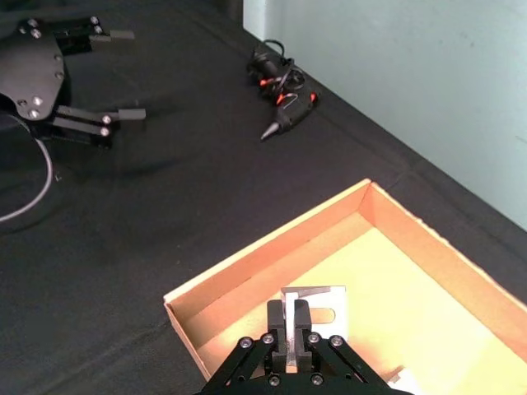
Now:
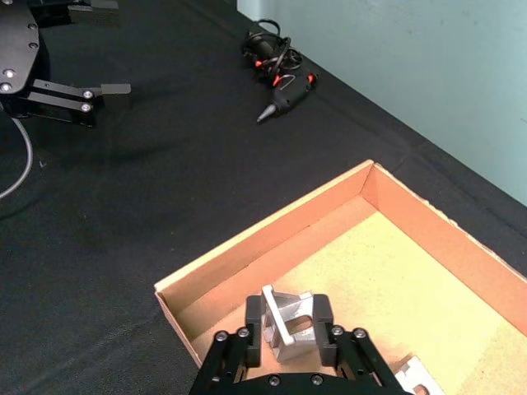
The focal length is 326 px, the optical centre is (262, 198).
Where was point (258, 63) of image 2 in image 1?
[262, 82]
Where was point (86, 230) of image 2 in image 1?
[98, 242]
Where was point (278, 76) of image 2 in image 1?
[282, 95]
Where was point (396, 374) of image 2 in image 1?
[387, 382]
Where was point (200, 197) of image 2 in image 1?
[206, 211]
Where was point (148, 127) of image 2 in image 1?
[157, 143]
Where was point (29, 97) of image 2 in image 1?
[54, 122]
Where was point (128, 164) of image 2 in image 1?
[138, 179]
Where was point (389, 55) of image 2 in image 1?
[389, 72]
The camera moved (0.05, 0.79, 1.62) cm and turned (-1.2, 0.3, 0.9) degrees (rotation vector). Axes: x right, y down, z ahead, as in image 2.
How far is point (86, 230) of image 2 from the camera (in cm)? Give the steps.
In image 1: (98, 242)
Lens distortion: small
Without the rotation = (98, 242) rotated by (1.2, -0.3, -0.9) degrees = (97, 238)
Disparity in x = 97 - 86 = 11 px
Pixels from centre = 97 - 262 = -165 px
Depth = (focal length × move right - pixels from centre × move ahead) / disparity = (326 × 0.05 - (-165) × 1.62) / 11 = (16.3 - (-267.3)) / 11 = 283.6 / 11 = 25.8 cm
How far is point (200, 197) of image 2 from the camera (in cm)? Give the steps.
In image 1: (206, 211)
Lens distortion: small
Without the rotation = (206, 211) rotated by (1.2, -0.3, -0.9) degrees = (204, 205)
Disparity in y = 205 - 197 = 8 px, too small to triangulate
Depth by eye ≈ 28.4 cm
